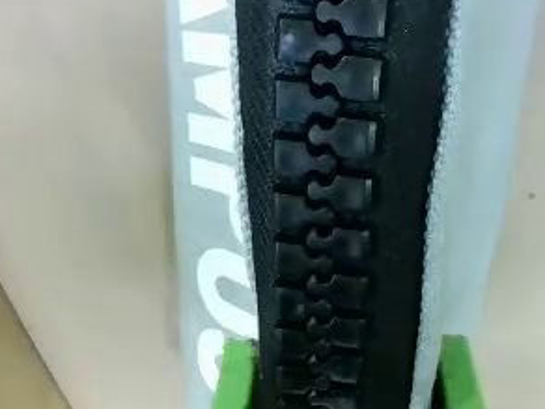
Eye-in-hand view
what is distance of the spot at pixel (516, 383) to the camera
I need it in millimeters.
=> 217 millimeters
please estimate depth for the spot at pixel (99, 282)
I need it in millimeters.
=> 212 millimeters
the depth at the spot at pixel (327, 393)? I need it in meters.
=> 0.110 meters
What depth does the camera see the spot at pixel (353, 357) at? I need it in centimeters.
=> 10.6 centimeters
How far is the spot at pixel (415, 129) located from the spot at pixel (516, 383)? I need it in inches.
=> 6.2 inches
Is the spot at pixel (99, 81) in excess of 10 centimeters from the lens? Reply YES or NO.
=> YES
